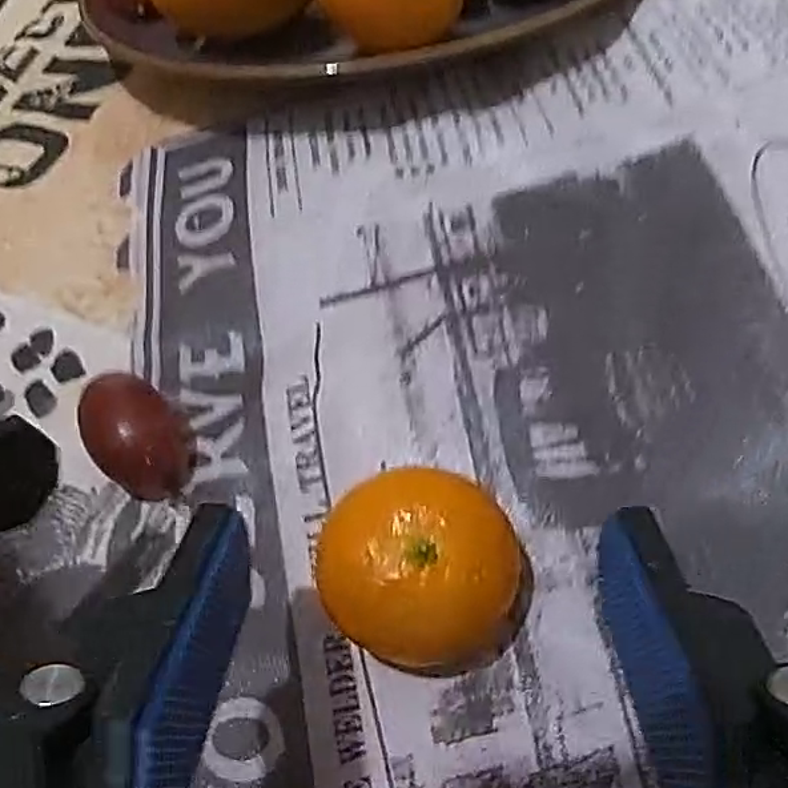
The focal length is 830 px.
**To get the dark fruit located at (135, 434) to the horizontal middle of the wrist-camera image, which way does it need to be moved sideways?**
right

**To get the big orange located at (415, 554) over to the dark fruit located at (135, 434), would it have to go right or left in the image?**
left

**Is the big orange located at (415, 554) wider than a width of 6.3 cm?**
No.

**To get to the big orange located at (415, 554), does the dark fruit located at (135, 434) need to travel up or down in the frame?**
down

